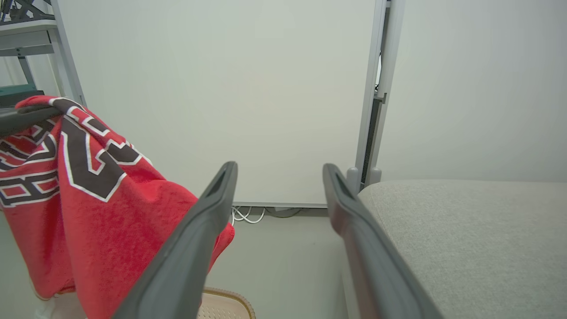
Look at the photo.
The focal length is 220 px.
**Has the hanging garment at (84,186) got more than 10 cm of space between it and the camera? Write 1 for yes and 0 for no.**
1

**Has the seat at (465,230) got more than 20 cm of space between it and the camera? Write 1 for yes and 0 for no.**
1

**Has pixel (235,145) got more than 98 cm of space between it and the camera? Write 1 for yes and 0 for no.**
0

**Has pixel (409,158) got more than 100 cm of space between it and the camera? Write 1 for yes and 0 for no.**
0

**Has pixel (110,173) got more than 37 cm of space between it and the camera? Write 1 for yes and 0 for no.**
0

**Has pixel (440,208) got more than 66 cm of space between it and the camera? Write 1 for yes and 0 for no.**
0

